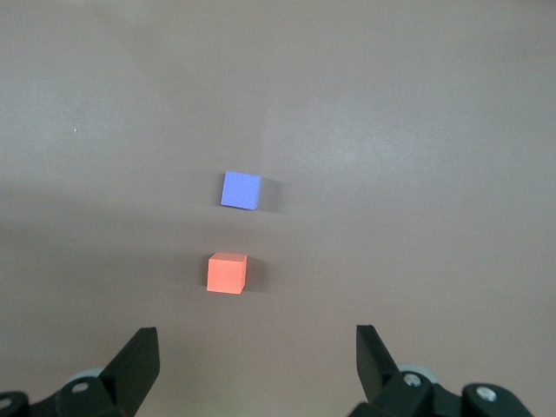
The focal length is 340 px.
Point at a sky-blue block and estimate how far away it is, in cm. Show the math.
Pixel: (241, 187)
Edges: (224, 187), (259, 193)
Apparent span = √((259 - 224)² + (193 - 187)²) = 36 px
Real span ≈ 6.4 cm
Depth = focal length × real span / apparent span = 340 × 6.4 / 36 = 60.4 cm
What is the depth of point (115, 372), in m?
0.12
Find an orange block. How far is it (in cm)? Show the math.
Pixel: (227, 267)
Edges: (225, 292), (228, 253)
Apparent span = √((228 - 225)² + (292 - 253)²) = 39 px
Real span ≈ 7.3 cm
Depth = focal length × real span / apparent span = 340 × 7.3 / 39 = 63.6 cm
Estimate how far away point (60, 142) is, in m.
0.67
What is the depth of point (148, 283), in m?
0.69
